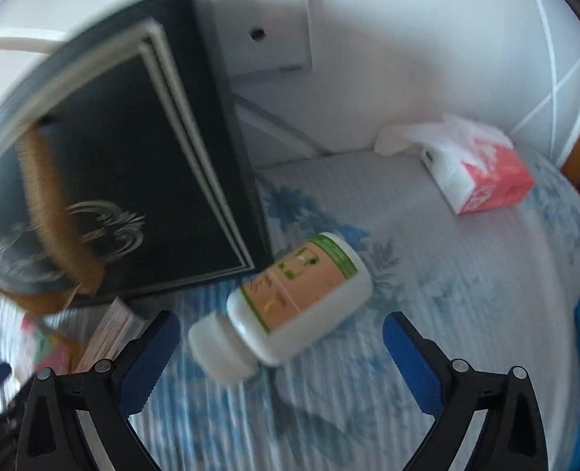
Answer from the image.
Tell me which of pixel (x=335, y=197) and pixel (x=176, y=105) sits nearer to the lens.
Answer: Closer: pixel (x=176, y=105)
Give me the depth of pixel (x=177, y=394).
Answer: Close to 12.6 centimeters.
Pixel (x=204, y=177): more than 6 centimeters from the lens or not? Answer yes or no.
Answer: yes
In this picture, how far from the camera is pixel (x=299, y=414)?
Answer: Estimated at 11.8 centimeters.
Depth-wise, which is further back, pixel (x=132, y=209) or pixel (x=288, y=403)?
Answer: The more distant is pixel (x=288, y=403).
